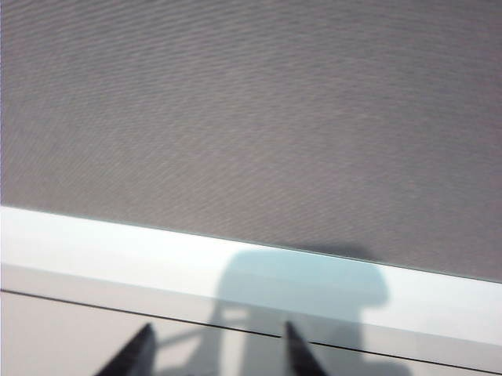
What distance lies between the dark strip near (11, 291) and the tips of the gripper? Answer in millimeters.
149
